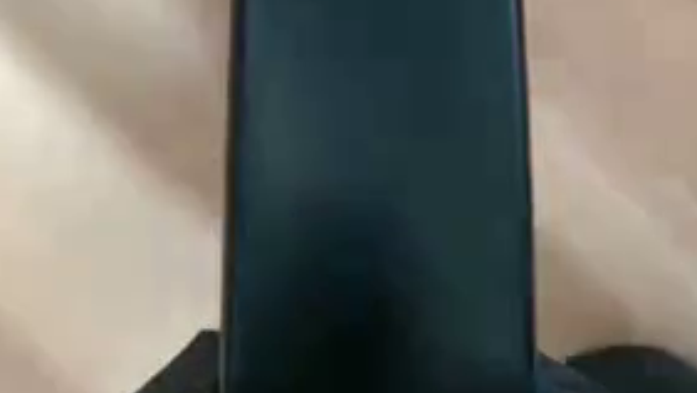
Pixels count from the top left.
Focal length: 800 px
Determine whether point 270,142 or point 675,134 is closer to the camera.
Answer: Point 270,142
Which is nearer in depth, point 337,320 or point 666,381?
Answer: Point 337,320
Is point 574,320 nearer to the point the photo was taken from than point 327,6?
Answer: No
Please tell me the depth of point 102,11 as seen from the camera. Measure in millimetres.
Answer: 171 mm
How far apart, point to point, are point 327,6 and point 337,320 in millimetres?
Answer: 31 mm
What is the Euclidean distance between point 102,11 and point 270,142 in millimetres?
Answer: 110 mm
